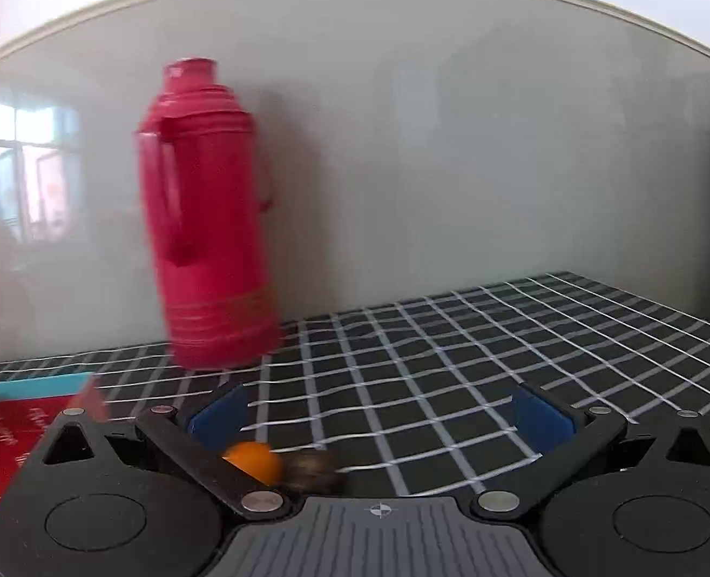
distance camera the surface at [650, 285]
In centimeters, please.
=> approx. 71.1 centimeters
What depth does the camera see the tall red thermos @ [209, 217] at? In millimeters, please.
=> approx. 396 millimeters
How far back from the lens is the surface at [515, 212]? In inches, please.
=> approx. 24.2 inches
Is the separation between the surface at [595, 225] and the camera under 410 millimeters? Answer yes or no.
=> no
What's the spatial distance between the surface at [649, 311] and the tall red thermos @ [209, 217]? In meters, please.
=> approx. 0.540 meters
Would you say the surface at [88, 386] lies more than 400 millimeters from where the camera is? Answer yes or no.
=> no
